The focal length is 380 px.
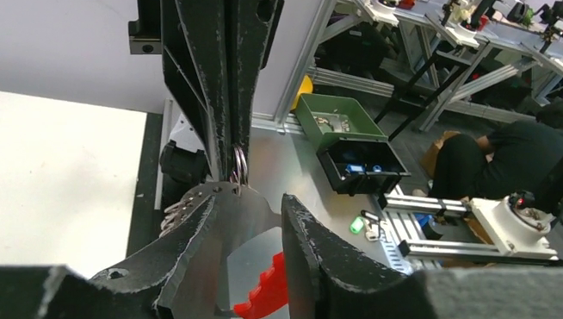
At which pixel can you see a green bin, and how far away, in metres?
[337,115], 1.098 metres

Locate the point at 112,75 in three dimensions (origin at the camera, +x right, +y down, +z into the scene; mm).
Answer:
(-379, -188, 807)

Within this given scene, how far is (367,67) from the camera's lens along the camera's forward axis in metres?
2.689

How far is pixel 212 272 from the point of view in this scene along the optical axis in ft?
0.333

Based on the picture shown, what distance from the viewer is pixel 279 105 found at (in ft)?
3.126

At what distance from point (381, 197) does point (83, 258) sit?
635 mm

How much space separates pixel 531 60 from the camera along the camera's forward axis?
2.948m

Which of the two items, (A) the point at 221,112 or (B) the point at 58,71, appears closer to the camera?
(A) the point at 221,112

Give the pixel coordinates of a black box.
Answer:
[363, 168]

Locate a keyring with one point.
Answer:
(244, 166)

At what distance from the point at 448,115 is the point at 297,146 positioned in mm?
2682

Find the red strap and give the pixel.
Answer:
[266,290]

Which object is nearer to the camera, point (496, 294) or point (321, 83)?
point (496, 294)

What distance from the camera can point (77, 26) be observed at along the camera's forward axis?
72.1 cm

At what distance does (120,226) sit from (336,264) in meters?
0.608

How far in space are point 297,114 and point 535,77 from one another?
130.28 inches

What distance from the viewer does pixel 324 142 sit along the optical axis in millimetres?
897

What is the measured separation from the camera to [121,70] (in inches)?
31.64

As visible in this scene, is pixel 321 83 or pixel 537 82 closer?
pixel 321 83

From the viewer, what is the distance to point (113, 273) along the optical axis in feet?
0.232

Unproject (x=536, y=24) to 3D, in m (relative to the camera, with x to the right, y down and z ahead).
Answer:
(2.177, -1.154, 3.286)
